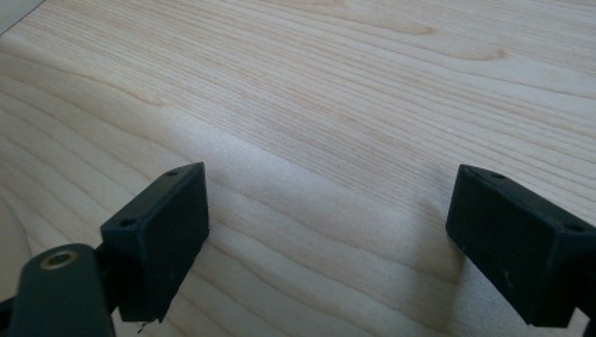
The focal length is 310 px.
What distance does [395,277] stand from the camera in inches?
3.72

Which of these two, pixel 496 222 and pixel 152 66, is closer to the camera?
pixel 496 222

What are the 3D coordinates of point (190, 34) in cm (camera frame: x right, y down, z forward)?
(-5.2, -6.5, 14.7)

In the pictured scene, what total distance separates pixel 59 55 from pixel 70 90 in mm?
25

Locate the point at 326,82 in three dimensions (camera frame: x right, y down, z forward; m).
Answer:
(0.013, -0.037, 0.132)

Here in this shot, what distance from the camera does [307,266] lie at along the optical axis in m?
0.10

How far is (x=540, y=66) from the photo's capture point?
13.4cm

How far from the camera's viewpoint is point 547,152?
0.374 feet

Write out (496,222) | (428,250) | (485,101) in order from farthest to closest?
(485,101), (428,250), (496,222)

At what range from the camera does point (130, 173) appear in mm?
113

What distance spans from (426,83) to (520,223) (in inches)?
3.18

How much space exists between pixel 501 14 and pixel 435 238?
125 mm

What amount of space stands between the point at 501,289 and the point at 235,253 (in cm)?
7.4

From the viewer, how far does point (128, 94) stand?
130mm

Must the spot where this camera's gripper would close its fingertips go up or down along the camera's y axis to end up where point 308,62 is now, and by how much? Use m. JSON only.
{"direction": "up", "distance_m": 0.054}

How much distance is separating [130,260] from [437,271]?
3.37 inches

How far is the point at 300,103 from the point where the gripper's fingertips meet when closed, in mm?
37

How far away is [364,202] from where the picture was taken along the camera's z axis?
4.18 inches

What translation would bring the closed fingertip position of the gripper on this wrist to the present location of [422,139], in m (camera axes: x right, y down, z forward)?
(0.039, -0.018, 0.005)

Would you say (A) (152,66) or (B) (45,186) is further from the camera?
(A) (152,66)

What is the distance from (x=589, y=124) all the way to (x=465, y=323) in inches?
3.78

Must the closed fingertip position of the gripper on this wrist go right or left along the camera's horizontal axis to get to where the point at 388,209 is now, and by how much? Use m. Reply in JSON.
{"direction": "right", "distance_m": 0.022}

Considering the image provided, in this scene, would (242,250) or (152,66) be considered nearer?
(242,250)

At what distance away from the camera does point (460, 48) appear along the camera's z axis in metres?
0.14

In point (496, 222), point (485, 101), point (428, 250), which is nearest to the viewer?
point (496, 222)

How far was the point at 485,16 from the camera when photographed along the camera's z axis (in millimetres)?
151

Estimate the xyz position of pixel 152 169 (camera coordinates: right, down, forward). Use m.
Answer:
(-0.054, 0.000, 0.113)
